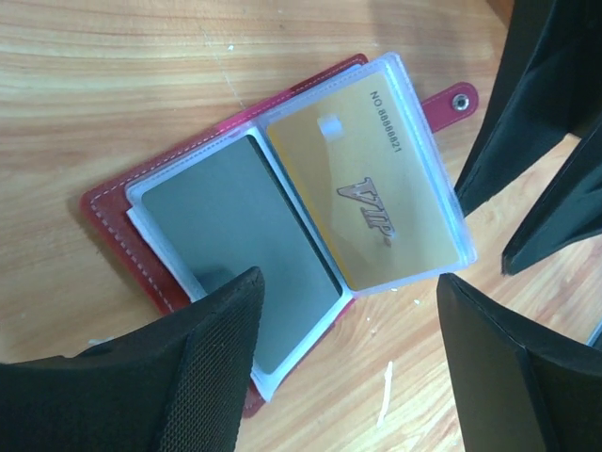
Numbering the items starting from the image's right edge, which gets number 1, the gold card at pixel (342,141) or the grey card at pixel (223,216)?
the gold card
Scanning the image like a line of English text, which would you come to first, the gold card at pixel (342,141) or the grey card at pixel (223,216)?
the grey card
Rotating the picture 90 degrees counterclockwise, which would sit farther right, the grey card at pixel (223,216) or the gold card at pixel (342,141)?
the grey card
